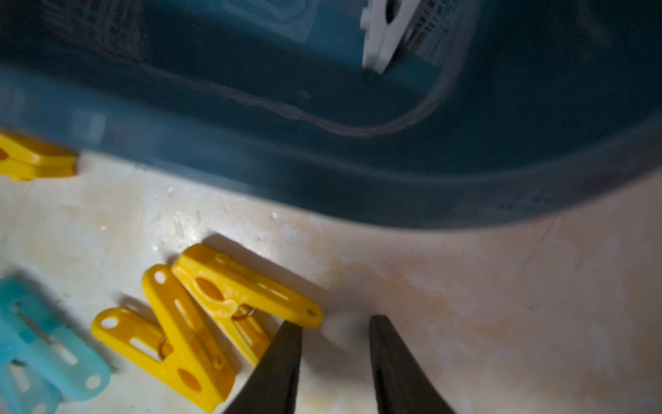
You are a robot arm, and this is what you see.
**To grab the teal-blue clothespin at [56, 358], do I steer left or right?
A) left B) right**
A)

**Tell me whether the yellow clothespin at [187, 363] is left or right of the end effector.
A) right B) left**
B)

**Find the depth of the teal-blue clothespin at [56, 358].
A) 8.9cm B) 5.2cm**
A)

